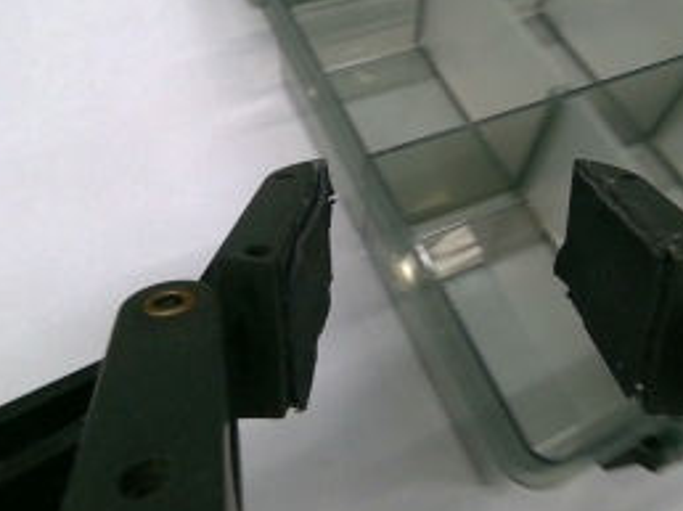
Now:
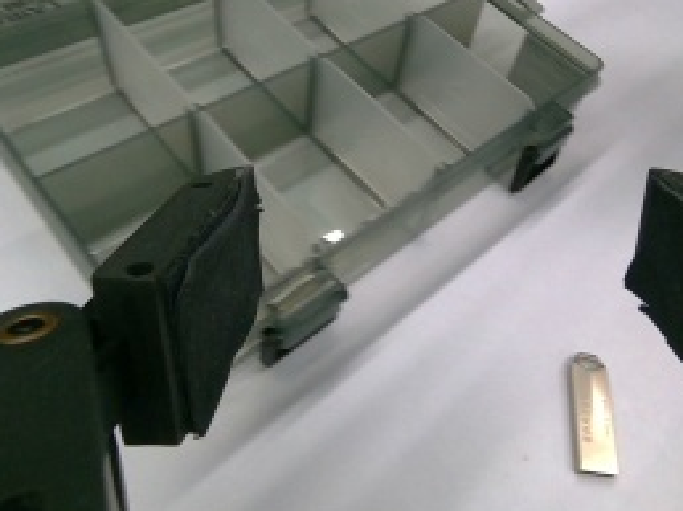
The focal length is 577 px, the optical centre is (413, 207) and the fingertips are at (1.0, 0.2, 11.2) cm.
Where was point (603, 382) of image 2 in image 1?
out of view
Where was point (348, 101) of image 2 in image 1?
out of view
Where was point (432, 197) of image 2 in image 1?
out of view
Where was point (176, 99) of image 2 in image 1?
[528, 72]
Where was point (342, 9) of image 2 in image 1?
out of view
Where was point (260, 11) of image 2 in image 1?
out of view
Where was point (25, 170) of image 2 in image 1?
[353, 135]
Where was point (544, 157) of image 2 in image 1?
out of view
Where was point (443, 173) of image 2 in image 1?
out of view
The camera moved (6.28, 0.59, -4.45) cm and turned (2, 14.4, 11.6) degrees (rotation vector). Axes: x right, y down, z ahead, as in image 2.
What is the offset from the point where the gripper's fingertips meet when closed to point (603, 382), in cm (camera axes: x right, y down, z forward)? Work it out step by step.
In image 1: out of view, so can't triangulate
Depth by eye ≈ 19.1 cm
Right of the camera = (x − centre x) × depth ÷ focal length = (603 − 413) × 19.1 ÷ 577 = 6.3 cm
Down from the camera = (y − centre y) × depth ÷ focal length = (382 − 207) × 19.1 ÷ 577 = 5.8 cm
Offset = (right, down, depth) − fingertips = (6.3, 5.8, 19.1) − (1.0, 0.2, 11.2) = (5.3, 5.6, 7.9) cm
Between the fingers? no
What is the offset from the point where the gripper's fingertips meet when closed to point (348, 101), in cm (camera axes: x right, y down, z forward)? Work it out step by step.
In image 1: out of view, so can't triangulate
Depth by eye ≈ 20.3 cm
Right of the camera = (x − centre x) × depth ÷ focal length = (348 − 413) × 20.3 ÷ 577 = -2.3 cm
Down from the camera = (y − centre y) × depth ÷ focal length = (101 − 207) × 20.3 ÷ 577 = -3.7 cm
Offset = (right, down, depth) − fingertips = (-2.3, -3.7, 20.3) − (1.0, 0.2, 11.2) = (-3.3, -3.9, 9.1) cm
Between the fingers? no
